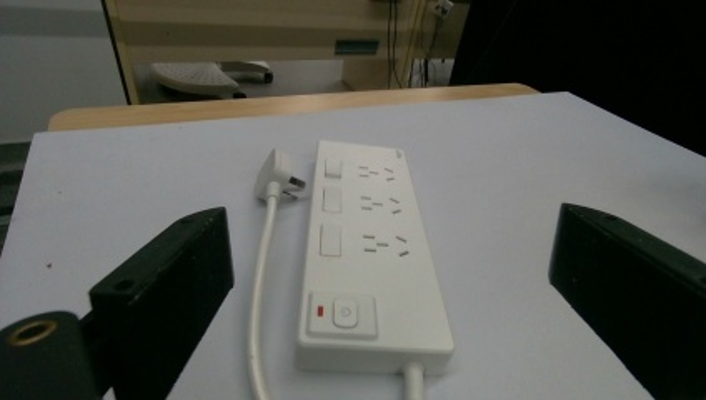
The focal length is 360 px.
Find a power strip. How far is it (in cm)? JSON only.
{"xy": [373, 320], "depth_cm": 19.9}
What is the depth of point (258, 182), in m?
0.305
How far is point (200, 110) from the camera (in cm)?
45.4
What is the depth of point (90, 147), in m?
0.327
